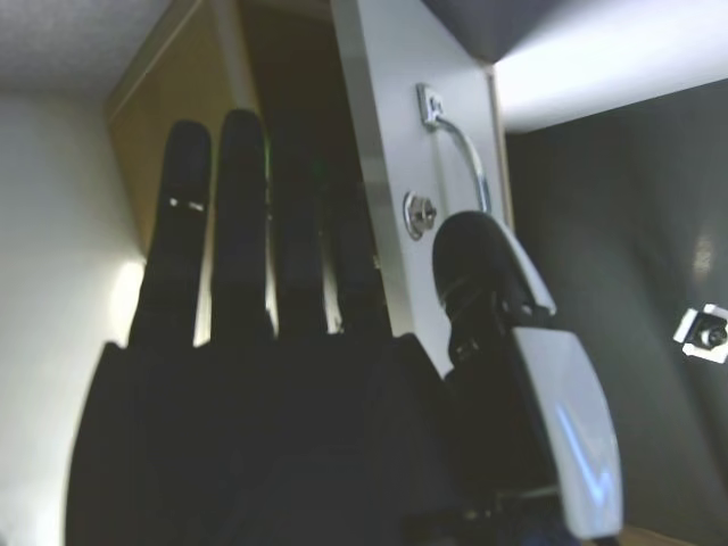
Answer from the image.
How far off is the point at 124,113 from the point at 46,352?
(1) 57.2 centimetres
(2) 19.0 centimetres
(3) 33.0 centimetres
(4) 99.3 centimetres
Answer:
(2)
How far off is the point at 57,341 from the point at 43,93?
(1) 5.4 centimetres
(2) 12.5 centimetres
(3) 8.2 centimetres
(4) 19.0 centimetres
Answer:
(4)
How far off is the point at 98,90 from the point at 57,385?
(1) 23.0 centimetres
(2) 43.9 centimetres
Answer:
(1)
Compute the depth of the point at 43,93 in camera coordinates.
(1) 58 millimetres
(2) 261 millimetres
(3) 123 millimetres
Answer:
(2)
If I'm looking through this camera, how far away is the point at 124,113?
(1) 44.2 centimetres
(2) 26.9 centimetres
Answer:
(2)
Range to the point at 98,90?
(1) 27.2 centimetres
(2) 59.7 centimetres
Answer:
(1)
